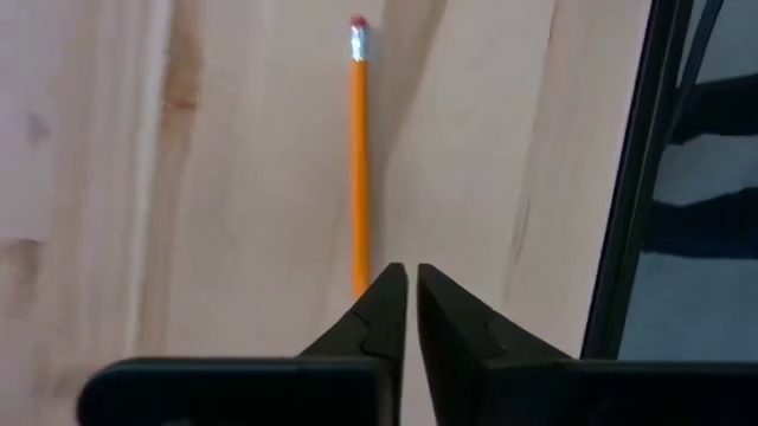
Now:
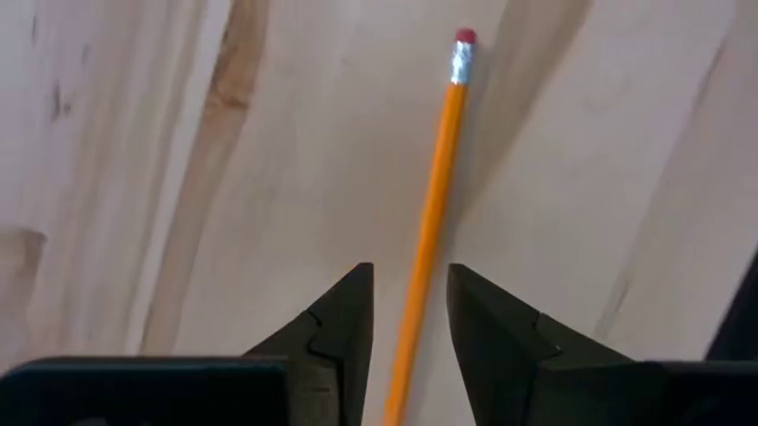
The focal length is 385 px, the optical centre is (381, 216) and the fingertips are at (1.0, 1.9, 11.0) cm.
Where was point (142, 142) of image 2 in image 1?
[113, 150]
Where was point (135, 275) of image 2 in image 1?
[125, 266]
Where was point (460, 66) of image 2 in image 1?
[358, 46]
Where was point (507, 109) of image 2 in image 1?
[403, 75]
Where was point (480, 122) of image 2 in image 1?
[383, 89]
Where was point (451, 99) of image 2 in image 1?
[356, 75]
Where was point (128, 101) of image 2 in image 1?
[96, 116]
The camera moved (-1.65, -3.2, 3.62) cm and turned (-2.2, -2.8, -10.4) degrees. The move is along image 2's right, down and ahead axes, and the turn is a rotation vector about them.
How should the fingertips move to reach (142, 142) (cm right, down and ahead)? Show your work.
Match in image 1: (113, 150)
Lens distortion: small
Corrected for the turn = (113, 150) rotated by (2.2, 2.8, 10.4) degrees = (155, 92)
Shift in y = 92 - 142 = -50 px
Pixels from centre = 92 - 216 = -124 px
Depth = (focal length * move down - pixels from centre * move ahead) / shift = (385 * (-3.2) - (-124) * 3.62) / (-50) = (-1232 - (-448.88)) / (-50) = -783.12 / (-50) = 15.7 cm
Right of the camera = (x - centre x) * depth / focal length = (142 - 381) * 15.7 / 385 = -9.7 cm
Down from the camera = (y - centre y) * depth / focal length = (142 - 216) * 15.7 / 385 = -3.0 cm
Offset = (right, down, depth) - fingertips = (-9.7, -3.0, 15.7) - (1.0, 1.9, 11.0) = (-10.7, -4.9, 4.7) cm
Is that point where the fingertips would close? no
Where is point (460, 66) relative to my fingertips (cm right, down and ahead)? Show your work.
Match in image 1: (358, 46)
Lens distortion: small
Corrected for the turn = (358, 46) rotated by (2.2, 2.8, 10.4) degrees = (409, 28)
Shift in x = 409 - 460 = -51 px
Pixels from centre = 409 - 381 = 28 px
Depth = (focal length * move right - pixels from centre * move ahead) / shift = (385 * (-1.65) - 28 * 3.62) / (-51) = (-635.25 - 101.36) / (-51) = -736.61 / (-51) = 14.4 cm
Right of the camera = (x - centre x) * depth / focal length = (460 - 381) * 14.4 / 385 = 3.0 cm
Down from the camera = (y - centre y) * depth / focal length = (66 - 216) * 14.4 / 385 = -5.6 cm
Offset = (right, down, depth) - fingertips = (3.0, -5.6, 14.4) - (1.0, 1.9, 11.0) = (2.0, -7.5, 3.4) cm
Is that point where the fingertips would close? no
